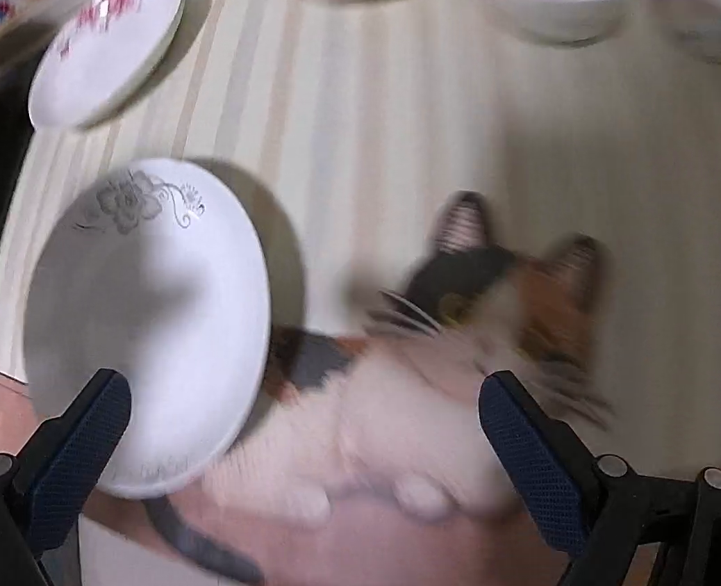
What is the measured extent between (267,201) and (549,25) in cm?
23.0

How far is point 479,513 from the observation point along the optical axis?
0.205m

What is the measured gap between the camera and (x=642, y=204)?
21.4 centimetres

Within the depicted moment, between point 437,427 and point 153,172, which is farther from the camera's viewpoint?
point 153,172

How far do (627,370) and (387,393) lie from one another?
0.136 meters

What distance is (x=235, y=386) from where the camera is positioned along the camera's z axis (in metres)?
0.227

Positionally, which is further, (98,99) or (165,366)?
(98,99)

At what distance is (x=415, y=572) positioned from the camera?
0.204 metres

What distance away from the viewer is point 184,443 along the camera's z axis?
23.8 centimetres

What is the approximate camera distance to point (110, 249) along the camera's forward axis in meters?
0.284

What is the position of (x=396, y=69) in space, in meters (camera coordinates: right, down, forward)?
(0.028, -0.151, 0.266)

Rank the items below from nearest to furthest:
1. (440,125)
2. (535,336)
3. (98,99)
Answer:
(535,336)
(440,125)
(98,99)

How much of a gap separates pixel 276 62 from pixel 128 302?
212 millimetres

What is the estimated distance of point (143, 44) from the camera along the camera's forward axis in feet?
1.106

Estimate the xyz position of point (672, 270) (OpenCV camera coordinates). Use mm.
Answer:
(185, -7, 204)

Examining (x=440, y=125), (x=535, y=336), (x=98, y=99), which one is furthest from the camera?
(x=98, y=99)

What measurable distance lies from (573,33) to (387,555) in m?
0.345

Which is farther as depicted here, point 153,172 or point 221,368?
point 153,172

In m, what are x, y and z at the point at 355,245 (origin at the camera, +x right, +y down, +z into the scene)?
(-0.003, -0.028, 0.250)

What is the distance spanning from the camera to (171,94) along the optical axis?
31.1 centimetres

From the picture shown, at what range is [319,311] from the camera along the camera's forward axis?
0.246 meters

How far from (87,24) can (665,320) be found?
0.622 meters

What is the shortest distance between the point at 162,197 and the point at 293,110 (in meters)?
0.113
